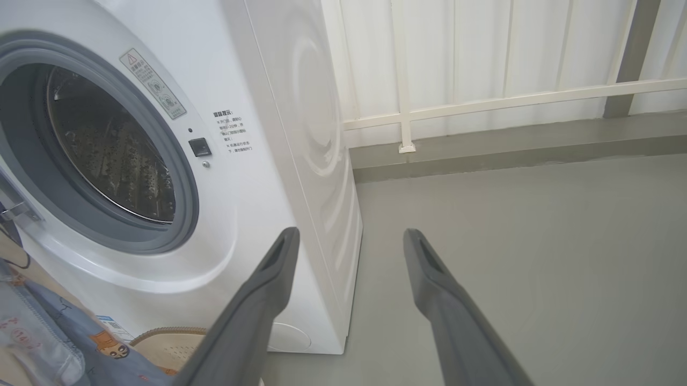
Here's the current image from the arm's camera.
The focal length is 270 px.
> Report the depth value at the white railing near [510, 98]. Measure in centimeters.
102.3
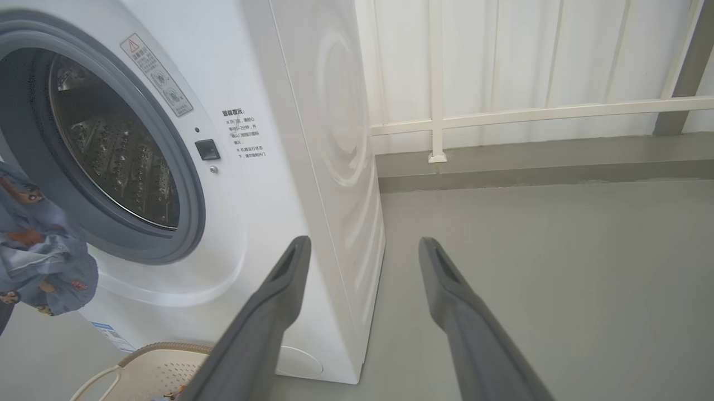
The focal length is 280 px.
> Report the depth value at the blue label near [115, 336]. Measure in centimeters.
59.1
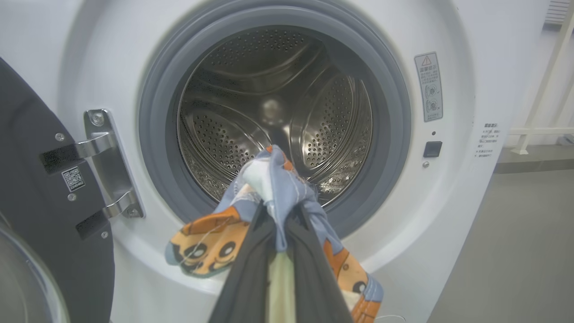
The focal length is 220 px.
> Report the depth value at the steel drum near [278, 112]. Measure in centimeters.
59.1
